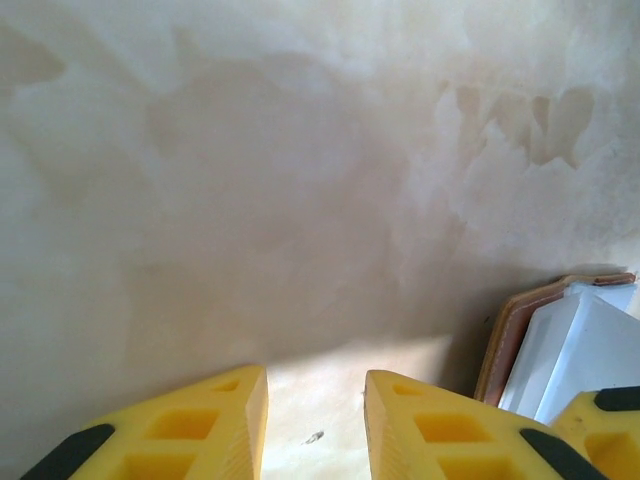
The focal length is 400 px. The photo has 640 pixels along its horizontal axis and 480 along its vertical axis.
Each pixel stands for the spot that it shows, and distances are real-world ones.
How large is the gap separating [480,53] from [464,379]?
11.6 centimetres

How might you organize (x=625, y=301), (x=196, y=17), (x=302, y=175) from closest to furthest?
(x=196, y=17) → (x=302, y=175) → (x=625, y=301)

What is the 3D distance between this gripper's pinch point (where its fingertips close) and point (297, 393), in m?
0.012

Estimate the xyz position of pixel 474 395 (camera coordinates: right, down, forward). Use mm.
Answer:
(64, 60, 154)

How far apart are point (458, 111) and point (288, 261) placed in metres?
0.059

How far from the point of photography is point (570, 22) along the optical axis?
11.5 cm

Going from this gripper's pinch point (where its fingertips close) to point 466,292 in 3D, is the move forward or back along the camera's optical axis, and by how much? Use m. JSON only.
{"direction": "forward", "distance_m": 0.039}

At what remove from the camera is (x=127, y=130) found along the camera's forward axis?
62 millimetres

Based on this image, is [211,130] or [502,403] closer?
[211,130]

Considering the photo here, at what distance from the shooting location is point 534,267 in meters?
0.154

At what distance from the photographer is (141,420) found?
65 mm

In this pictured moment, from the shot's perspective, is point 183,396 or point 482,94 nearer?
point 183,396

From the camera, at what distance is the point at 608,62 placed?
0.442ft

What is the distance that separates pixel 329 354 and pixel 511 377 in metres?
0.088

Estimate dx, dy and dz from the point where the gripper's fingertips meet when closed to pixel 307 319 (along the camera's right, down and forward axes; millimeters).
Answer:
(-2, -16, 2)

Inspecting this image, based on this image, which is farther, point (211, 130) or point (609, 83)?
point (609, 83)

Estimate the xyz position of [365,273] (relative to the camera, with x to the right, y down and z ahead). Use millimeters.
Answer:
(13, 8, 102)

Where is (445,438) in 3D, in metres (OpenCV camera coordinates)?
(0.024, 0.036, 0.072)

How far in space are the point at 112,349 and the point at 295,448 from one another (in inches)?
2.47

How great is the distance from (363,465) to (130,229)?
0.113m

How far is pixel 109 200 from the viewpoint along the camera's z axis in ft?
0.208

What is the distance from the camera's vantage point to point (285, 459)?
10.9 cm

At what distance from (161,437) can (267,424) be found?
0.040 metres

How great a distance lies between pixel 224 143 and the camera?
0.071 metres

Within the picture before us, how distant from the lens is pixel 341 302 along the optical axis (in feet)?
0.331

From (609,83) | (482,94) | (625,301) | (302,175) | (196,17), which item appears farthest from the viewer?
(625,301)

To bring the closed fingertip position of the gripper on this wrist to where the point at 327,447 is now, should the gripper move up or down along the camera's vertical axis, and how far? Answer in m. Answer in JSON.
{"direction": "down", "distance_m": 0.028}
